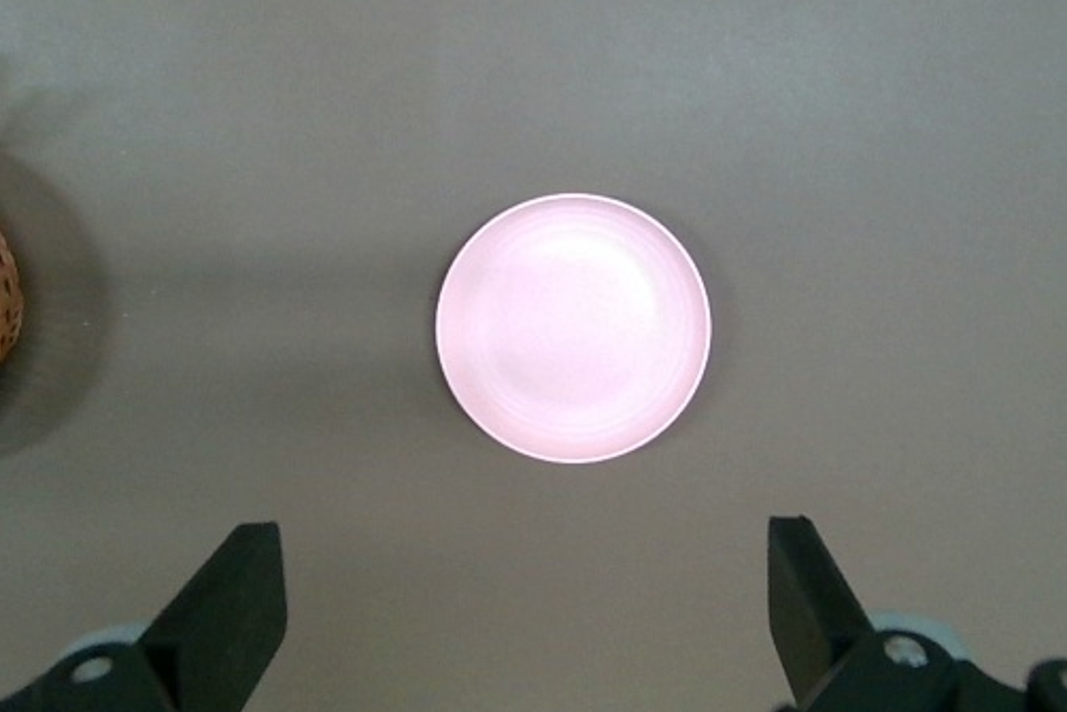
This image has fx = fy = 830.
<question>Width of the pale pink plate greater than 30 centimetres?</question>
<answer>No</answer>
